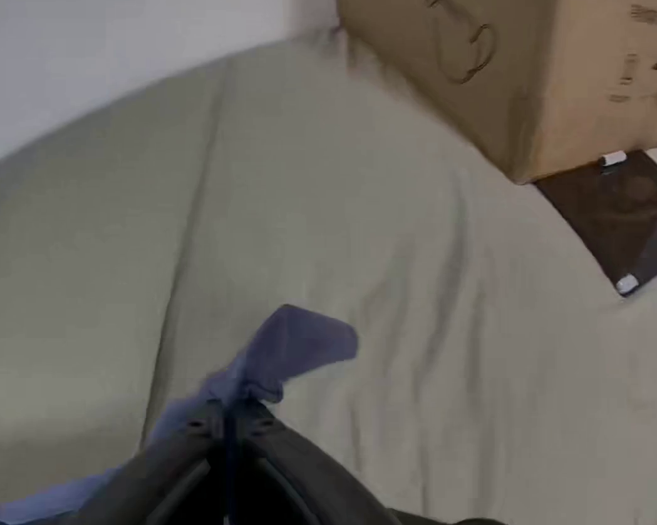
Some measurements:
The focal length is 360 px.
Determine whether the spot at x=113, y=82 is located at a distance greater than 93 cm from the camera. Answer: no
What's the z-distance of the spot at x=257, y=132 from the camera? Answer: about 46.7 cm
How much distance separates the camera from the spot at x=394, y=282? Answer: about 31.1 cm
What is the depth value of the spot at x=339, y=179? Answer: about 39.2 cm
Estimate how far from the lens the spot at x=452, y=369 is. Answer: about 26.2 cm
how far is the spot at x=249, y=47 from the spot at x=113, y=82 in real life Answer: about 31.9 cm
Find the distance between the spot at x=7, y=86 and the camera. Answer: about 50.2 cm
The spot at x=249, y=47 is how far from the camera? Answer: about 68.7 cm
